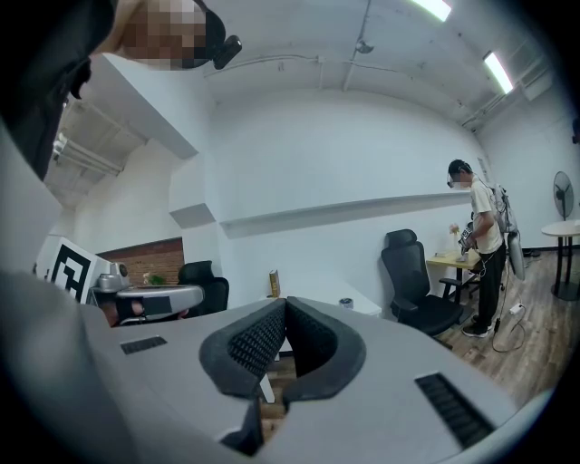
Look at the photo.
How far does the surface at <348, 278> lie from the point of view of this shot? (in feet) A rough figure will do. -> 4 feet
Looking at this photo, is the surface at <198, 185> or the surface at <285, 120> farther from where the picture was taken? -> the surface at <285, 120>
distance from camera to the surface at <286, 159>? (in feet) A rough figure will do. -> 4 feet
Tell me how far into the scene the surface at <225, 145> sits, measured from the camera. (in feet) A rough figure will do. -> 4 feet
